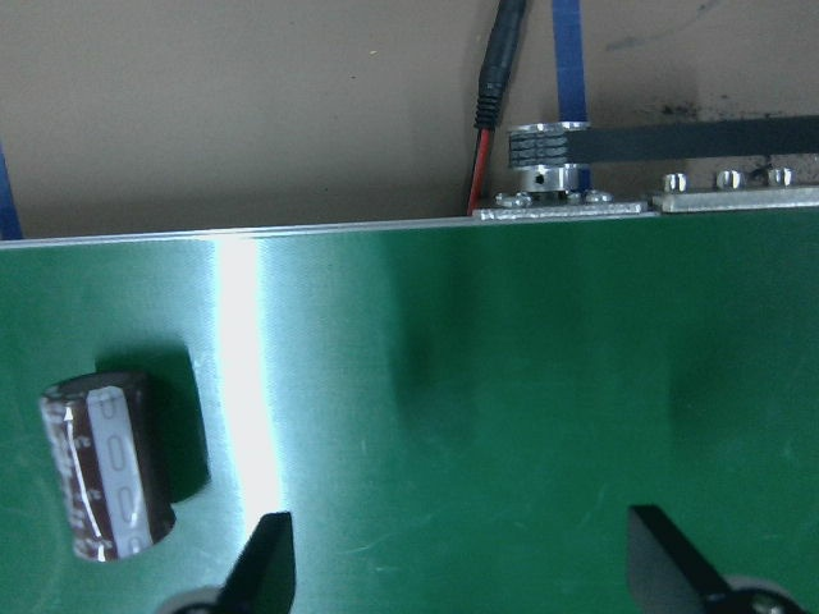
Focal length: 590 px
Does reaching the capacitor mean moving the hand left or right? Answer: left
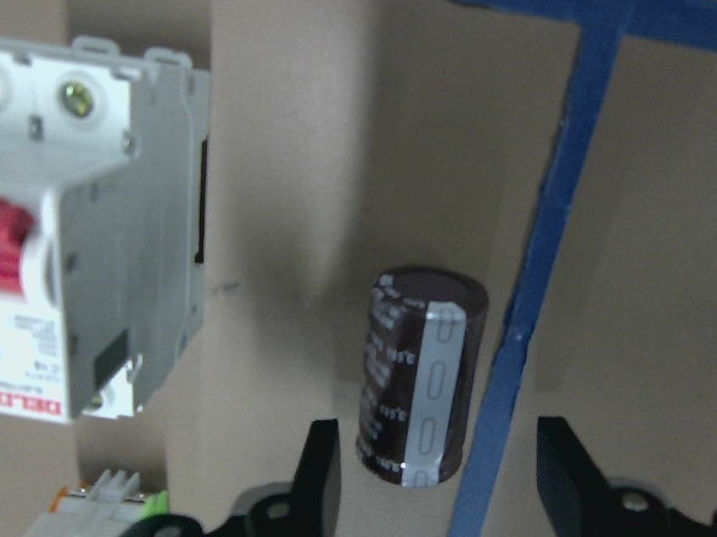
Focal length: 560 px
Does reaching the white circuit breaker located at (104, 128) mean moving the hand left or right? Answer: left
